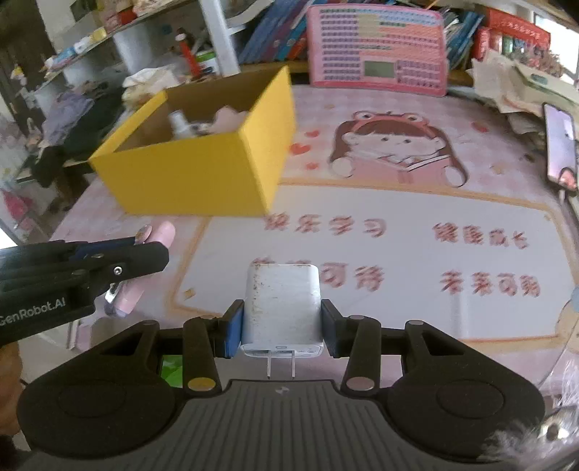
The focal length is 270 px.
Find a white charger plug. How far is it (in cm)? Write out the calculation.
Pixel: (282, 297)
Endpoints: (281, 358), (283, 263)
Apparent size = sqrt((283 - 281)^2 + (358 - 263)^2) = 95 px
Real size: about 4.9 cm
Distance from the camera = focal length * real size / apparent size = 270 * 4.9 / 95 = 13.9 cm
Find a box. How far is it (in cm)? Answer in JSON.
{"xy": [195, 174], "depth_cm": 28.3}
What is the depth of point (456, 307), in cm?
21.2
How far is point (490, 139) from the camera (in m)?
0.35
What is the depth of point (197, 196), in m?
0.31
